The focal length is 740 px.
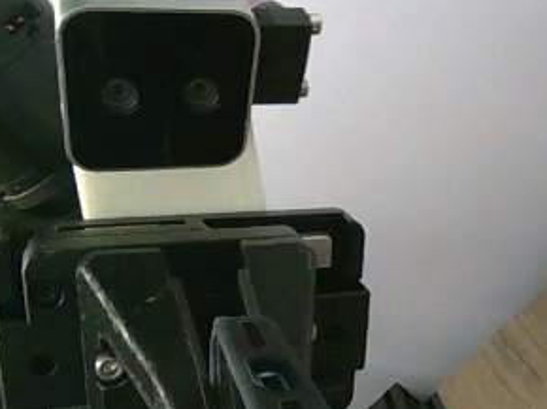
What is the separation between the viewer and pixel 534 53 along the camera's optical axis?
2.293 ft

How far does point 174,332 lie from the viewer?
15.8cm

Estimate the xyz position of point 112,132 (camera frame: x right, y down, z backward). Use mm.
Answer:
(-37, -16, -173)

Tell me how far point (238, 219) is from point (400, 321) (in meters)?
0.599

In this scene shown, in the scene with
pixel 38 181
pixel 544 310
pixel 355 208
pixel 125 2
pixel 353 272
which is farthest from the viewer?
pixel 355 208

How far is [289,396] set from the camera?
10.7cm

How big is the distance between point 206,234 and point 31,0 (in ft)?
0.369

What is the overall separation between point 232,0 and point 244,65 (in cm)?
1.4

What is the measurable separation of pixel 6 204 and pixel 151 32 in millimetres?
134

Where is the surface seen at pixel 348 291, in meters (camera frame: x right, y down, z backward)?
(0.023, 0.026, -0.220)

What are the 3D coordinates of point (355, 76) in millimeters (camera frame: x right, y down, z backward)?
(77, -118, -701)

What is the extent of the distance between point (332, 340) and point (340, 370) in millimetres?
11

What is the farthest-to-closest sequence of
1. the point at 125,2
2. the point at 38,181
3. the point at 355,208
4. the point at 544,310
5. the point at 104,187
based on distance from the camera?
the point at 355,208, the point at 544,310, the point at 38,181, the point at 104,187, the point at 125,2

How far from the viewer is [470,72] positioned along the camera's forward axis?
0.702 metres

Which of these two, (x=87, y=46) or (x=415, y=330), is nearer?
(x=87, y=46)

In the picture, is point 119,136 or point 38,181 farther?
point 38,181

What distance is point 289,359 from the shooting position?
0.120 metres

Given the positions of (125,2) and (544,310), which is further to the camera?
(544,310)

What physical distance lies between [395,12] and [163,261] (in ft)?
1.843

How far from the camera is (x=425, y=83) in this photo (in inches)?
27.72

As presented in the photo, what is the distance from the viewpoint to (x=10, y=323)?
0.186 m

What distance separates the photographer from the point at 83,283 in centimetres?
17.2

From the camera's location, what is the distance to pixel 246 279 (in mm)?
177
